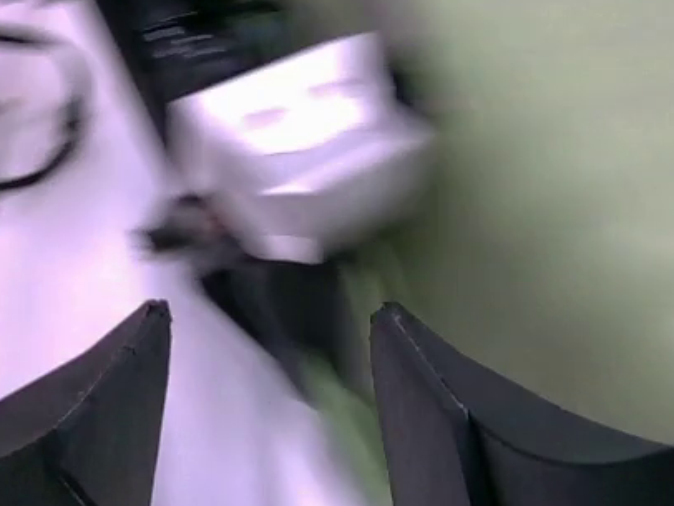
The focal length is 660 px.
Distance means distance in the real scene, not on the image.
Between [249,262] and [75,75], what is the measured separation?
14.81 inches

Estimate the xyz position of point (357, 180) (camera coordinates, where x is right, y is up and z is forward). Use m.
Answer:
(0.005, 0.020, 0.176)

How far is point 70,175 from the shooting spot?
0.466 metres

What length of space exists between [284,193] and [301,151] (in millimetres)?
11

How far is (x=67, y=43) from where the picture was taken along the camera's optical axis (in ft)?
1.804

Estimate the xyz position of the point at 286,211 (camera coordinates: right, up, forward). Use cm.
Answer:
(-1.4, 1.1, 17.4)

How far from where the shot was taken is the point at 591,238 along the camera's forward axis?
0.383 m

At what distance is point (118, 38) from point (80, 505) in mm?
193

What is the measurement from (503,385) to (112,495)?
6.0cm

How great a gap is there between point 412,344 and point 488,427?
37 mm

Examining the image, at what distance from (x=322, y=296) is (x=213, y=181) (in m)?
0.101

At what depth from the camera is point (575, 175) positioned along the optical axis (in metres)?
0.407

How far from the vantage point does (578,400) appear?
1.099ft

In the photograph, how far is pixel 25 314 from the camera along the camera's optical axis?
397 mm

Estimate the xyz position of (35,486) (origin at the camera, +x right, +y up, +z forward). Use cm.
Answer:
(-3.1, -2.4, 6.5)

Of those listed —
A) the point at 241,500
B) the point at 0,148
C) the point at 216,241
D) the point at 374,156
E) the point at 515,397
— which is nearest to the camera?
the point at 515,397

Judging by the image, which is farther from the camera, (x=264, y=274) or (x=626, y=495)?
(x=264, y=274)

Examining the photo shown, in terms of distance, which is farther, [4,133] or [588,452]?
[4,133]

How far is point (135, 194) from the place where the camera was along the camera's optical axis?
461mm

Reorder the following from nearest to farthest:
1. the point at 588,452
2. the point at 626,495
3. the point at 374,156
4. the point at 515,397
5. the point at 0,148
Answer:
the point at 626,495, the point at 588,452, the point at 515,397, the point at 374,156, the point at 0,148

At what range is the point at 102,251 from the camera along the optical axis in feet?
1.411

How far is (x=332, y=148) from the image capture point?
6.58 inches

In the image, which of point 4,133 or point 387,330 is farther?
point 4,133
